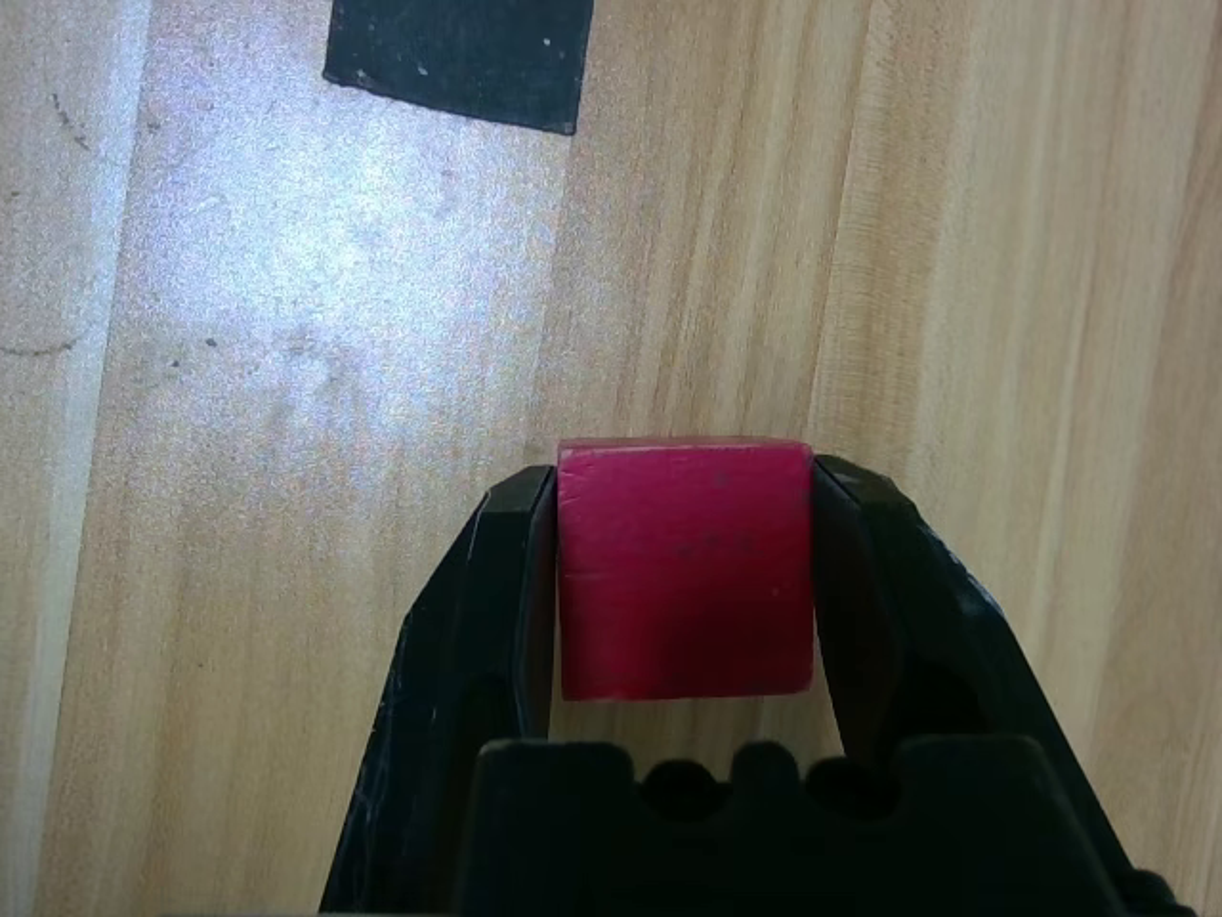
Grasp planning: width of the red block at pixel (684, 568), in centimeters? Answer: 3.8
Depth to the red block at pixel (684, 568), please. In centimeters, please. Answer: 11.3
